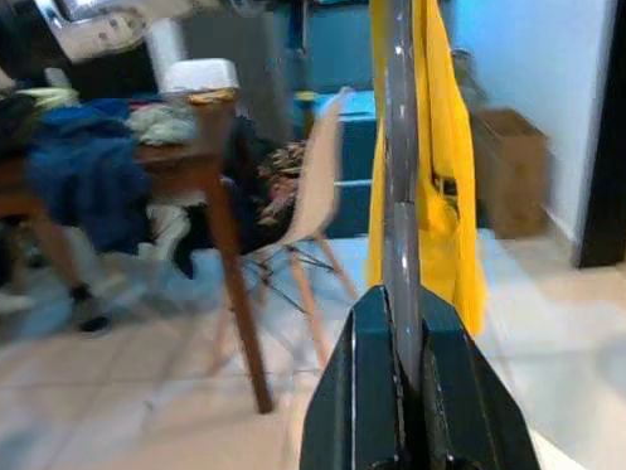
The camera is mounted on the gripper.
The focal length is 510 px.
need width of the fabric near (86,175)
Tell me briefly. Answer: The physical width of the fabric near (86,175) comes out to 20.4 cm.
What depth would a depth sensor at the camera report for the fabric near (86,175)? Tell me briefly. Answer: Along the camera's viewing axis, the fabric near (86,175) is 88.6 cm out.
